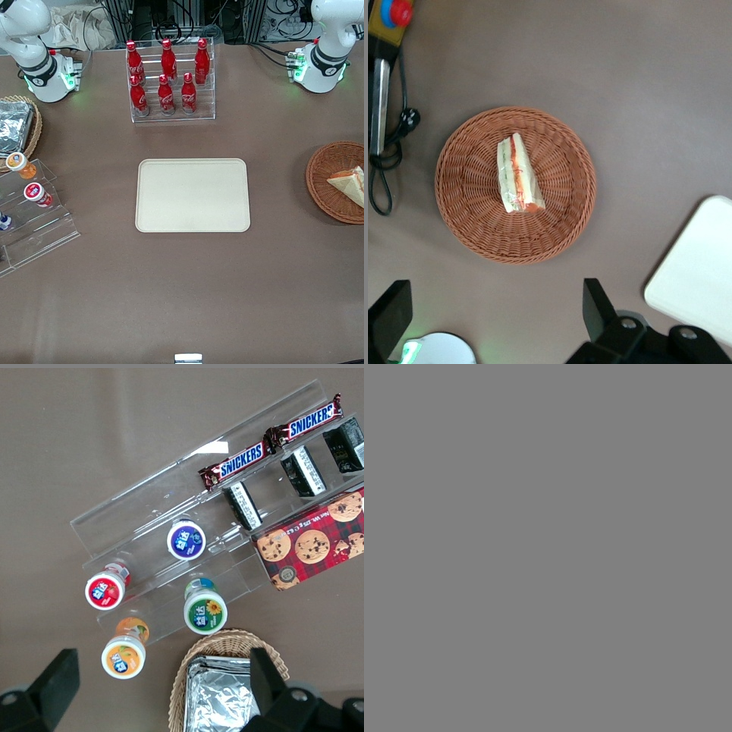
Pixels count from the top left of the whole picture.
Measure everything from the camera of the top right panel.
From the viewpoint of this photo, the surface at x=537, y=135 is 0.55 metres away.
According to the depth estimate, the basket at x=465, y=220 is 0.57 metres from the camera.
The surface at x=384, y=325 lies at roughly 0.11 metres from the camera.
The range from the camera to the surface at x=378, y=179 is 0.59 metres.
